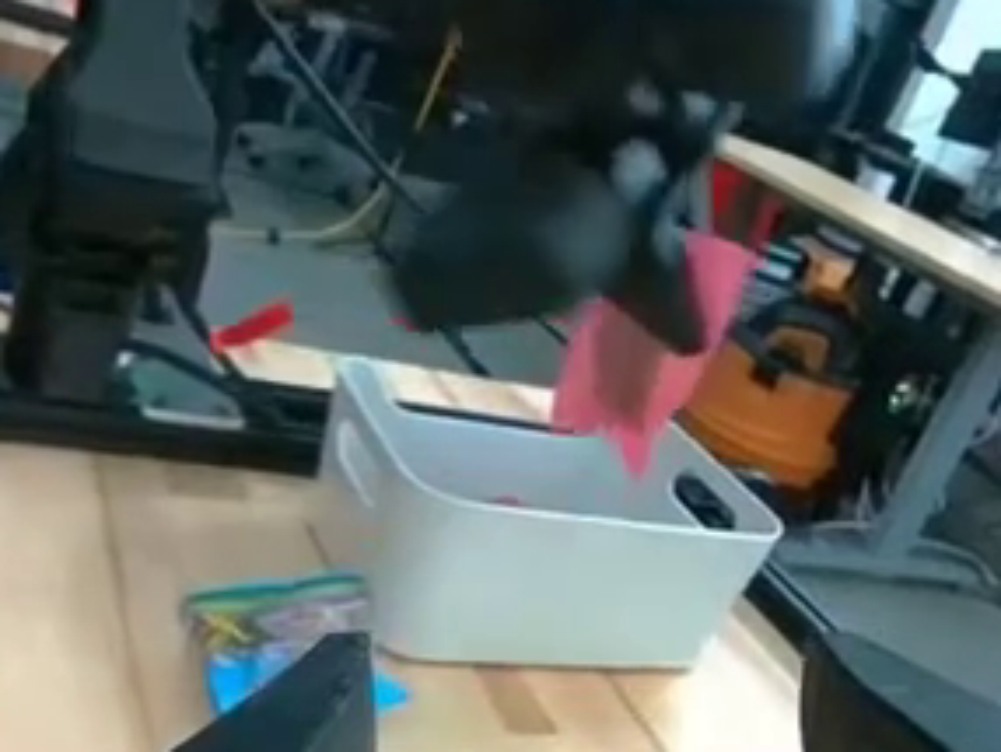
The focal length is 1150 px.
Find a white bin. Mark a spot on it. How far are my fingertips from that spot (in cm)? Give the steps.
Where the fingertips would meet: pixel (627, 698), depth ~ 10.9 cm
White bin: pixel (519, 543), depth ~ 46.3 cm
Ahead = object depth - fingertip depth = 46.3 - 10.9 = 35.4 cm
Right of the fingertips ~ -0.9 cm
Down from the fingertips ~ -0.2 cm
Total distance = sqrt(ahead**2 + right**2 + down**2) = sqrt(35.4**2 + (-0.9)**2 + (-0.2)**2) = 35.4 cm
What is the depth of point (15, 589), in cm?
42.9
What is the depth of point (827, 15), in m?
0.29
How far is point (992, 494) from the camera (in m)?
3.56
